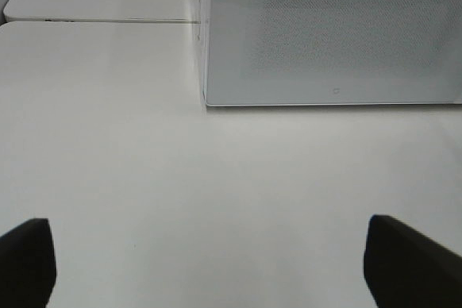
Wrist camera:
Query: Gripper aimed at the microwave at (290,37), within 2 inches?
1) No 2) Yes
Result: 1)
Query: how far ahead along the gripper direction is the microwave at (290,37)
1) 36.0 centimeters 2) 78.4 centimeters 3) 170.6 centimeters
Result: 1)
